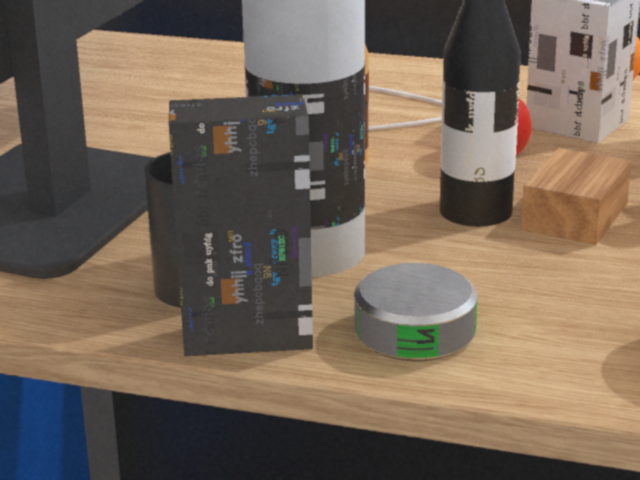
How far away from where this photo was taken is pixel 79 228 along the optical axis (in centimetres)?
113.3

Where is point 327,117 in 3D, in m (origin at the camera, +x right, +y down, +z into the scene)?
(0.005, -0.088, 1.020)

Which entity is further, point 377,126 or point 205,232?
point 377,126

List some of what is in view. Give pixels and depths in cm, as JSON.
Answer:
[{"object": "can", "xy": [415, 311], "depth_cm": 95.6}, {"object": "box", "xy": [242, 223], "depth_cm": 93.3}]

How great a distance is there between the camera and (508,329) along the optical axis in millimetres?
1002

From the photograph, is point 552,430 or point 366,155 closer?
point 552,430

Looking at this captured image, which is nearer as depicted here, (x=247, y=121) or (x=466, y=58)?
(x=247, y=121)

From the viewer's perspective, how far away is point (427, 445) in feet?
6.237

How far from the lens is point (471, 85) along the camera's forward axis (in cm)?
109.5

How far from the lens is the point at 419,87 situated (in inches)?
56.35

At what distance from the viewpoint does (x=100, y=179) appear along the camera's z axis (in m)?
1.217

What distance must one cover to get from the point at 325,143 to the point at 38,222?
0.862 ft

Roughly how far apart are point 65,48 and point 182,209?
0.866 ft

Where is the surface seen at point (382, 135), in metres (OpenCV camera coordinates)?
(0.058, -0.097, 1.321)

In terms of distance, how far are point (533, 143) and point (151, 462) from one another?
96.1cm

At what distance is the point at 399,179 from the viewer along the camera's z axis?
123.2 centimetres

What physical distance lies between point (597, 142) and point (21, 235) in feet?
1.719

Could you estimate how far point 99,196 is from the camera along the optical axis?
46.71 inches
